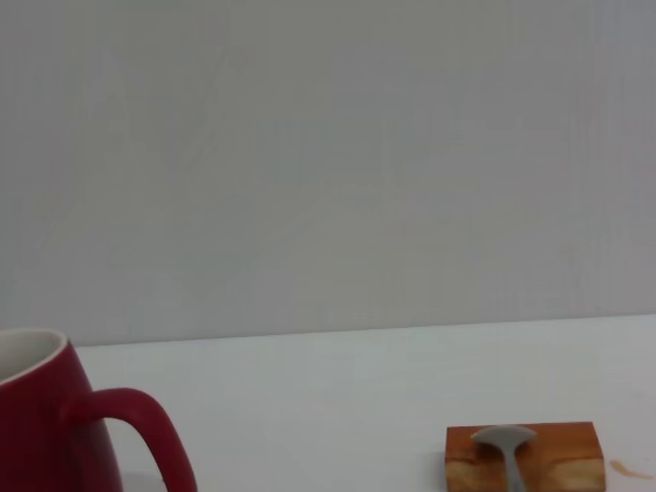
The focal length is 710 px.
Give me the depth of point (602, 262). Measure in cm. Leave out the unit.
45.4
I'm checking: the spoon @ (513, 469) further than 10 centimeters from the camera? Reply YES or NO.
YES
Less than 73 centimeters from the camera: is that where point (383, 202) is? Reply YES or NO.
YES
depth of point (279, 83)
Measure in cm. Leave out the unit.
45.6
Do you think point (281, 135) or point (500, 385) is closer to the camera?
point (500, 385)
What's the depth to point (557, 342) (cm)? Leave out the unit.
43.4
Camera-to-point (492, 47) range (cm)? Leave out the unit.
42.8
